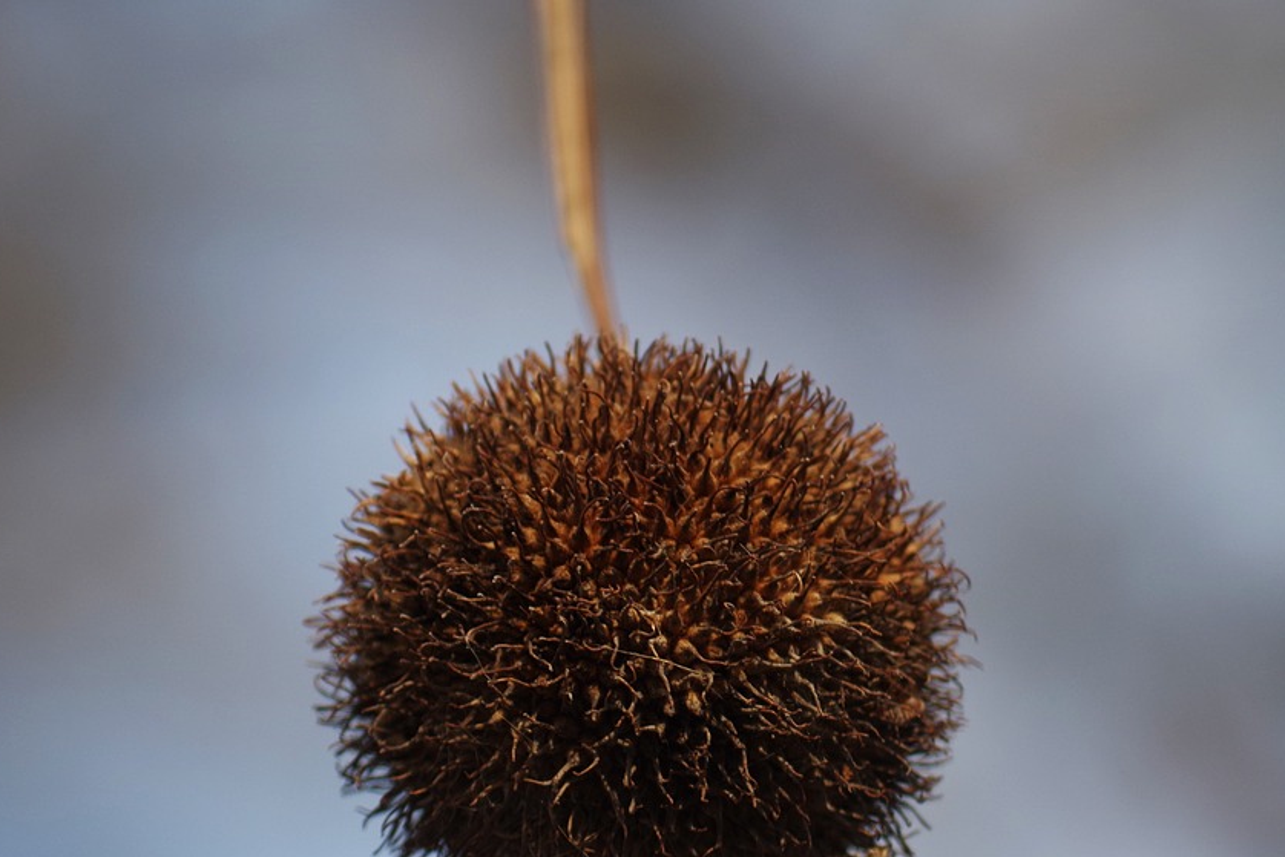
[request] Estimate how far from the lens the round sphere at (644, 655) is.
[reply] Estimated at 7.4 centimeters.
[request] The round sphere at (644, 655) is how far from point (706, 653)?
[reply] My estimate is 0.3 centimeters.
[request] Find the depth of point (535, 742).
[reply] It's about 7.4 centimeters away.
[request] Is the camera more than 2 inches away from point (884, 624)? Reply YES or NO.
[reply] YES.
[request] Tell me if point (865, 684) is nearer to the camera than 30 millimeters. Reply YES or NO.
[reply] NO.
